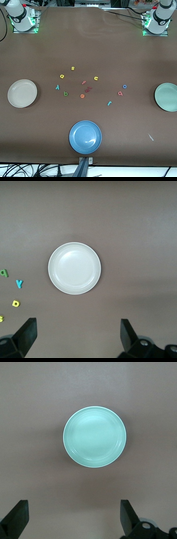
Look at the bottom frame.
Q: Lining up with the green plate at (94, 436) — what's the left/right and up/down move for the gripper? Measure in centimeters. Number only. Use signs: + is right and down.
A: [+4.0, -5.6]
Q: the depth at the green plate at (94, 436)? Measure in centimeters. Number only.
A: 50.9
